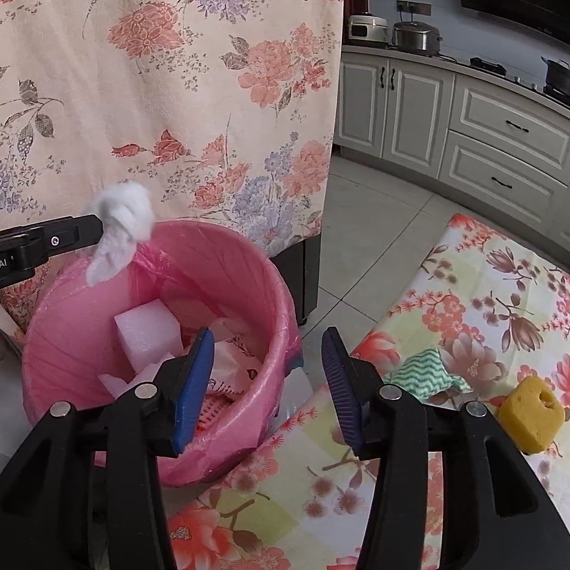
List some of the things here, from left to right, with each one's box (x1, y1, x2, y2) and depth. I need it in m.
- pink trash bin: [23, 220, 301, 486], 0.322 m
- white foam block: [99, 353, 175, 399], 0.270 m
- white foam block: [114, 300, 183, 374], 0.305 m
- white kitchen cabinet: [333, 53, 389, 157], 1.398 m
- white rice cooker: [347, 13, 388, 47], 1.302 m
- white kitchen cabinet: [382, 59, 455, 178], 1.229 m
- green striped cloth: [384, 348, 472, 402], 0.193 m
- silver cooking pot: [391, 21, 443, 56], 1.081 m

